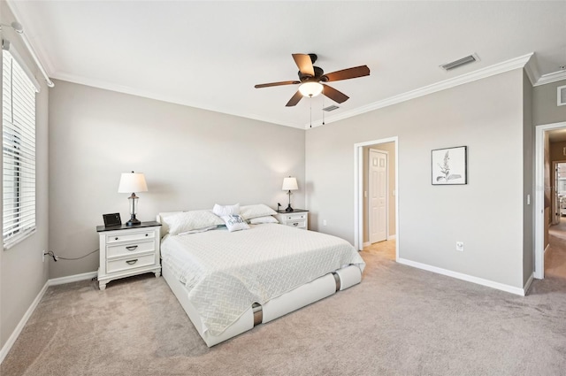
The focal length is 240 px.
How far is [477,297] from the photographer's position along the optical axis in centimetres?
267

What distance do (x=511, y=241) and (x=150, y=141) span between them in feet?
16.0

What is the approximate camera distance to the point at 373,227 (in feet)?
16.8

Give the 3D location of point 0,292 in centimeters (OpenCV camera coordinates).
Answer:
(-201, 74, 173)

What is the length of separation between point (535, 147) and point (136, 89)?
5.43 m

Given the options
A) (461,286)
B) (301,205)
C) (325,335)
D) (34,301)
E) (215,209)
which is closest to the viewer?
(325,335)

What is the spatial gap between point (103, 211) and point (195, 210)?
48.6 inches

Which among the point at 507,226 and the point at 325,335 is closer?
the point at 325,335

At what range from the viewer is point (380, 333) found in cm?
205

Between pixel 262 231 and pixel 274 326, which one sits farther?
pixel 262 231

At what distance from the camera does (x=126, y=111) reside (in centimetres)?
346

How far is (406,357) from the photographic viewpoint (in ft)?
5.81

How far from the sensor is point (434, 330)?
2.09 metres

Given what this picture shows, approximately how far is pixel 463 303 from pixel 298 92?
9.38 feet

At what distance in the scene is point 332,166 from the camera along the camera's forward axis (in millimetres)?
4961

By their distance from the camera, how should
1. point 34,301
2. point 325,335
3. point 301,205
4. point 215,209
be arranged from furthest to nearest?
point 301,205 > point 215,209 > point 34,301 > point 325,335

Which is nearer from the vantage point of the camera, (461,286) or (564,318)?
(564,318)

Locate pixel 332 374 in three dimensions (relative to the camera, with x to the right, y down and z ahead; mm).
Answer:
(326, 1240, 1619)

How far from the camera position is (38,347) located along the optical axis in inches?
73.4

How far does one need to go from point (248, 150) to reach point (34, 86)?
9.49ft

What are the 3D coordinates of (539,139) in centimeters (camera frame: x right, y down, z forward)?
(327, -62, 311)

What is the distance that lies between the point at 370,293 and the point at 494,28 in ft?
9.30

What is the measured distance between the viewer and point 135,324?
86.4 inches
